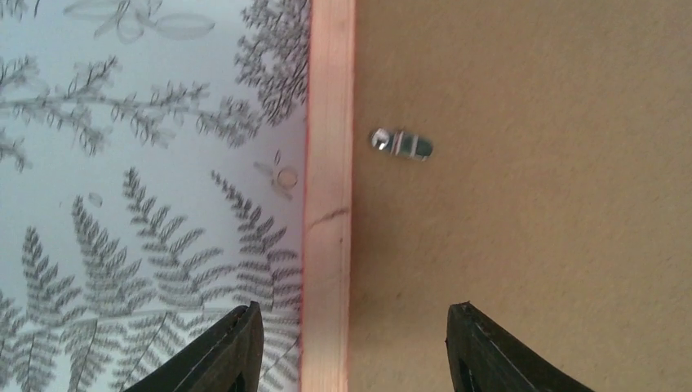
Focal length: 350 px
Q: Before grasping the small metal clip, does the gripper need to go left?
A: nope
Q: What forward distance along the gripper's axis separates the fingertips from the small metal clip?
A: Approximately 2.2 in.
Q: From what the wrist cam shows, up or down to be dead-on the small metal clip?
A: The answer is up.
